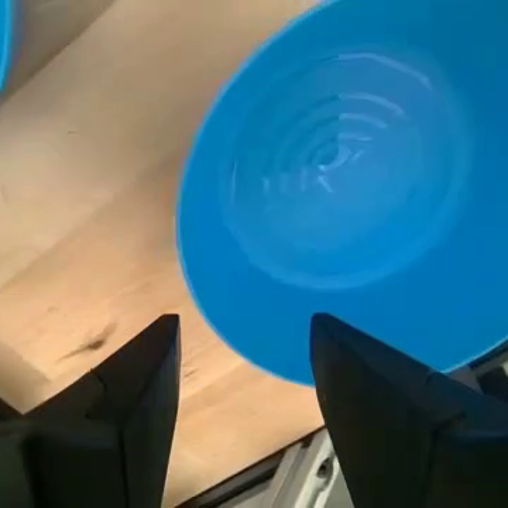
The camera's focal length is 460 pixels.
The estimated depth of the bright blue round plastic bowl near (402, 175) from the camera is 164 mm.
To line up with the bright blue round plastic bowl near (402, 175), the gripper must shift right.
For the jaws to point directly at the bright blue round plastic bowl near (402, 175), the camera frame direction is up.
